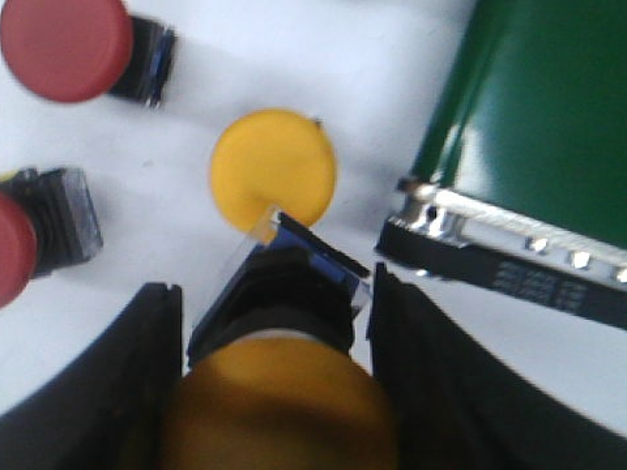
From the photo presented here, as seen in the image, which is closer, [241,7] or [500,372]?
[500,372]

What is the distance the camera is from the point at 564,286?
0.694 feet

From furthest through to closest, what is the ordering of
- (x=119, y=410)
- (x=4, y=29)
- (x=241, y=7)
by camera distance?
1. (x=241, y=7)
2. (x=4, y=29)
3. (x=119, y=410)

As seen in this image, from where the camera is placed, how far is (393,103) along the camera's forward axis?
0.842 feet

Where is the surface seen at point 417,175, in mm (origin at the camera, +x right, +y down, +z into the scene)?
(32, -18, 198)

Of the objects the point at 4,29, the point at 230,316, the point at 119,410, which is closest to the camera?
the point at 119,410

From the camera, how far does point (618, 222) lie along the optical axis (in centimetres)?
19.5

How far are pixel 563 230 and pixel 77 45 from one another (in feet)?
0.499

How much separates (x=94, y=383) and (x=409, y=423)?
0.159 ft

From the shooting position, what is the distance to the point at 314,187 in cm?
18.7

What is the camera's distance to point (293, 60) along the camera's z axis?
25.3cm

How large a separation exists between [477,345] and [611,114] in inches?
4.75

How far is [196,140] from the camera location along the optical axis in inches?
10.14

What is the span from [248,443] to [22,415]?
32mm

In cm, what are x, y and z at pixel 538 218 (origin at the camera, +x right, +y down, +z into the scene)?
(6.6, -0.5, 19.5)

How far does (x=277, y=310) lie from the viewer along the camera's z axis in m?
0.124

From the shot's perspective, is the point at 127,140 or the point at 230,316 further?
the point at 127,140

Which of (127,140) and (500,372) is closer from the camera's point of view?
(500,372)

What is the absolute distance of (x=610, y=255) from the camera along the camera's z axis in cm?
19.7

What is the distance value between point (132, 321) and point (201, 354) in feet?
0.116

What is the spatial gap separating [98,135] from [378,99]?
0.115 metres

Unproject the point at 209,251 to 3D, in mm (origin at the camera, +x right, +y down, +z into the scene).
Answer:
(-43, 7, 266)

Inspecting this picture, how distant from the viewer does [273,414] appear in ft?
0.313
